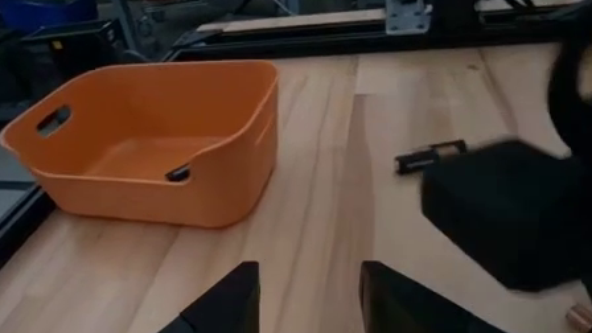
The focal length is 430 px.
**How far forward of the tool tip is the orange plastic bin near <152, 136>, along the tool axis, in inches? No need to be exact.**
Around 13 in to go.

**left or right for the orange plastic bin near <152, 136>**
For the orange plastic bin near <152, 136>, it's left.

